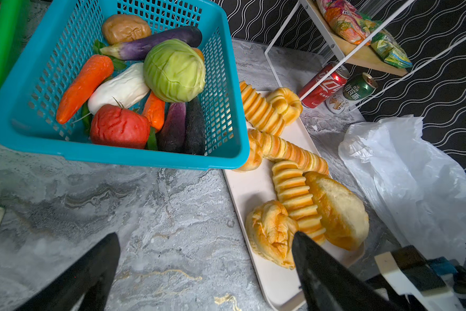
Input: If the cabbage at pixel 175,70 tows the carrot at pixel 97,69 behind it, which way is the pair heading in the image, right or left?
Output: right
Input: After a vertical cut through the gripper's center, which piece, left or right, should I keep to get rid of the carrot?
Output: right
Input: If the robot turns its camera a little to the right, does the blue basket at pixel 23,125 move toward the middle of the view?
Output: no
